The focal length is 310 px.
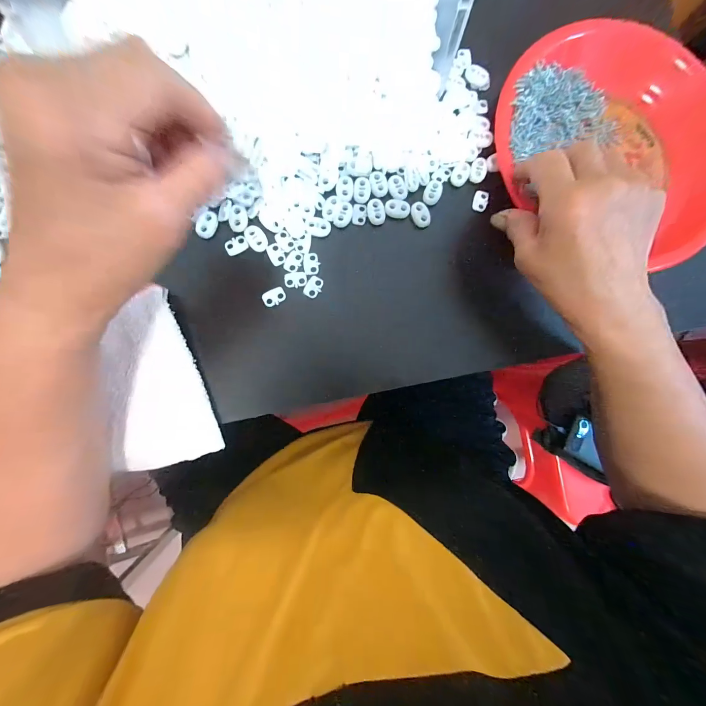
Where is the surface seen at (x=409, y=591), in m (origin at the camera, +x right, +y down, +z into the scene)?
(0.031, 0.133, 0.172)

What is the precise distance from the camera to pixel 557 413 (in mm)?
531

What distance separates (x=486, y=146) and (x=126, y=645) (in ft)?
1.498

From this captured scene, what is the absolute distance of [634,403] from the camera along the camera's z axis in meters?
0.227

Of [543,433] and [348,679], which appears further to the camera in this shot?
[543,433]

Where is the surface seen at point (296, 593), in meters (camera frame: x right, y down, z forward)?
(-0.034, 0.144, 0.185)

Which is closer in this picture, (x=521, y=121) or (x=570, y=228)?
(x=570, y=228)

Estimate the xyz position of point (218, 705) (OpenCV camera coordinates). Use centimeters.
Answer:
(-6.4, 16.6, 14.6)

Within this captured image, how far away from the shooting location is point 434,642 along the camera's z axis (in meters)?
0.155

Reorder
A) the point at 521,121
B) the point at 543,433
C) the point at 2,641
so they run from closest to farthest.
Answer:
the point at 2,641 < the point at 521,121 < the point at 543,433

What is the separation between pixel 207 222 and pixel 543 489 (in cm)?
70.9

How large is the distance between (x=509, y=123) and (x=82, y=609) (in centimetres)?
47.5

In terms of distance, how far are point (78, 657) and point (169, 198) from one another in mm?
249

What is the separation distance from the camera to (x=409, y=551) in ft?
0.617

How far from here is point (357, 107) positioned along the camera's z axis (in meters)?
0.258

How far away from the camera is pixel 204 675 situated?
0.517 feet

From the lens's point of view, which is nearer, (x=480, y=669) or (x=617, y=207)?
(x=480, y=669)

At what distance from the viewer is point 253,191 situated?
0.257 m

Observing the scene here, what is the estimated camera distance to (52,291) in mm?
132

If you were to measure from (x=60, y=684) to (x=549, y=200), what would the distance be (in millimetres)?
390

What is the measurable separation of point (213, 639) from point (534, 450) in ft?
2.047

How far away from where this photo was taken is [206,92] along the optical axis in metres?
0.235

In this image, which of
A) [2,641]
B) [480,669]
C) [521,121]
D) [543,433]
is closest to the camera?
[480,669]
